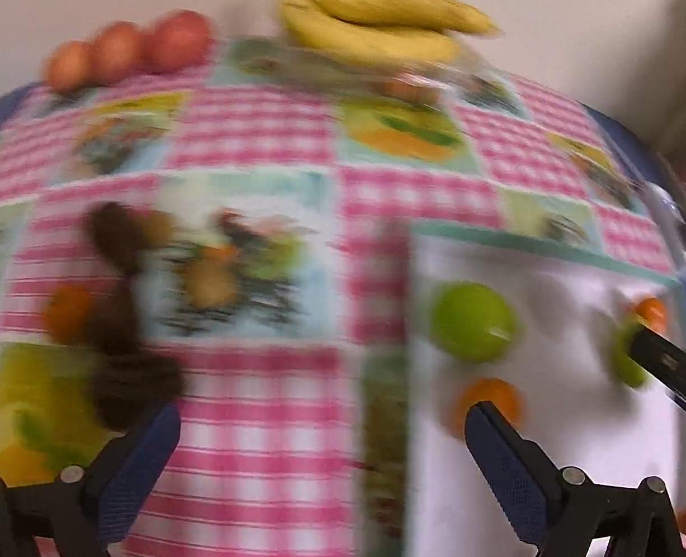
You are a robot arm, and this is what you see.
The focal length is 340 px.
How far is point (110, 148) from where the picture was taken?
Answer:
About 9.1 inches
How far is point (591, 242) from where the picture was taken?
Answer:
About 9.7 inches
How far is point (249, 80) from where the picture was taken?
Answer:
About 11.6 inches
